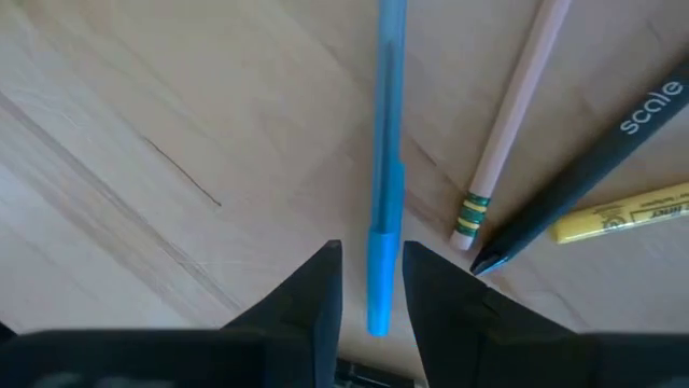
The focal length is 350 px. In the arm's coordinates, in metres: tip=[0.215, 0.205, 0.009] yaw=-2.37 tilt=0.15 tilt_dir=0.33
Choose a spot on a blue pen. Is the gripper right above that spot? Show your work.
Blue pen: pixel (384, 195)
Spot straight below the gripper: (378, 239)
Gap right in the image ≈ 0.001 m
Gap up in the image ≈ 0.014 m
Image right, in the arm's axes = (cos(yaw), sin(yaw)) = (cos(-2.37), sin(-2.37)) = (-0.717, -0.697)
Image up, in the arm's axes = (-sin(yaw), cos(yaw)) = (0.697, -0.717)
Move = gap right × image right + gap up × image up = 0.001 × (-0.717, -0.697) + 0.014 × (0.697, -0.717) = (0.009, -0.011) m
Goal = tip + move = (0.215, 0.205) + (0.009, -0.011) = (0.224, 0.194) m
Length of the move = √(0.009² + (-0.011)²) = 0.014 m
Lined up (within 0.02 m)? 0.014 < 0.02, so yes
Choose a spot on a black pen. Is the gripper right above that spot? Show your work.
Black pen: pixel (603, 162)
Spot straight below the gripper: (378, 239)
Gap right in the image ≈ 0.066 m
Gap up in the image ≈ 0.028 m
Image right, in the arm's axes = (cos(yaw), sin(yaw)) = (cos(-2.37), sin(-2.37)) = (-0.717, -0.697)
Image up, in the arm's axes = (-sin(yaw), cos(yaw)) = (0.697, -0.717)
Move = gap right × image right + gap up × image up = 0.066 × (-0.717, -0.697) + 0.028 × (0.697, -0.717) = (-0.028, -0.066) m
Goal = tip + move = (0.215, 0.205) + (-0.028, -0.066) = (0.187, 0.139) m
Length of the move = √((-0.028)² + (-0.066)²) = 0.072 m
Lined up (within 0.02 m)? 0.072 ≥ 0.02, so no
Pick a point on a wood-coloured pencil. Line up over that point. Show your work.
Wood-coloured pencil: pixel (515, 118)
Spot straight below the gripper: (378, 239)
Gap right in the image ≈ 0.042 m
Gap up in the image ≈ 0.040 m
Image right, in the arm's axes = (cos(yaw), sin(yaw)) = (cos(-2.37), sin(-2.37)) = (-0.717, -0.697)
Image up, in the arm's axes = (-sin(yaw), cos(yaw)) = (0.697, -0.717)
Move = gap right × image right + gap up × image up = 0.042 × (-0.717, -0.697) + 0.040 × (0.697, -0.717) = (-0.002, -0.058) m
Goal = tip + move = (0.215, 0.205) + (-0.002, -0.058) = (0.213, 0.147) m
Length of the move = √((-0.002)² + (-0.058)²) = 0.058 m
Lined up before the move (within 0.02 m)? 0.058 ≥ 0.02, so no
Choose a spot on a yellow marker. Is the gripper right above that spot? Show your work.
Yellow marker: pixel (624, 210)
Spot straight below the gripper: (378, 239)
Gap right in the image ≈ 0.078 m
Gap up in the image ≈ 0.011 m
Image right, in the arm's axes = (cos(yaw), sin(yaw)) = (cos(-2.37), sin(-2.37)) = (-0.717, -0.697)
Image up, in the arm's axes = (-sin(yaw), cos(yaw)) = (0.697, -0.717)
Move = gap right × image right + gap up × image up = 0.078 × (-0.717, -0.697) + 0.011 × (0.697, -0.717) = (-0.048, -0.062) m
Goal = tip + move = (0.215, 0.205) + (-0.048, -0.062) = (0.167, 0.143) m
Length of the move = √((-0.048)² + (-0.062)²) = 0.078 m
Lined up (within 0.02 m)? 0.078 ≥ 0.02, so no
